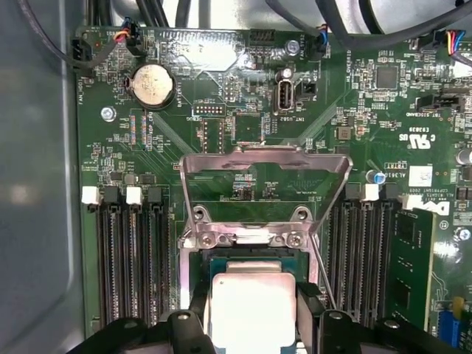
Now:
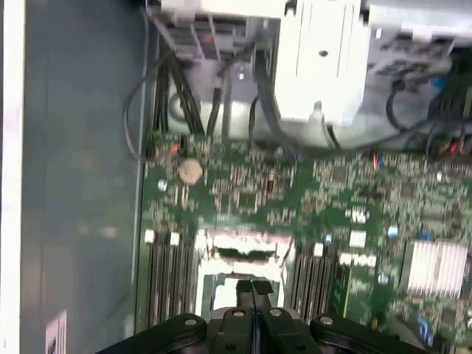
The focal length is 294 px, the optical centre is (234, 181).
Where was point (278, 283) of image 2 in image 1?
[307, 254]
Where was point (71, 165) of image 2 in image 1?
out of view
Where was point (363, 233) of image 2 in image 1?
[429, 166]
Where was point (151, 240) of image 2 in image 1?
[96, 203]
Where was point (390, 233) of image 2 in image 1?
[469, 161]
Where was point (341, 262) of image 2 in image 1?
[409, 209]
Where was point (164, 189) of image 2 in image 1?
[111, 119]
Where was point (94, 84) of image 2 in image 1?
out of view
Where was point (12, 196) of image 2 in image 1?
out of view
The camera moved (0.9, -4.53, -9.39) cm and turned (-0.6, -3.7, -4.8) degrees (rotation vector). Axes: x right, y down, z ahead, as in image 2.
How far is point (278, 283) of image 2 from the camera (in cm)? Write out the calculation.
In image 1: (307, 254)
Lens distortion: small
Corrected for the turn = (307, 254) rotated by (0.6, 3.7, 4.8) degrees = (321, 259)
Disparity in x = 321 - 278 = 43 px
Pixels from centre = 321 - 234 = 87 px
Depth = (focal length * move right - pixels from centre * move ahead) / disparity = (294 * 0.9 - 87 * (-9.39)) / 43 = (264.6 - (-816.93)) / 43 = 1081.53 / 43 = 25.2 cm
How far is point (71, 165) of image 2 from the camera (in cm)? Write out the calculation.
In image 1: out of view, so can't triangulate
Depth: about 14.5 cm
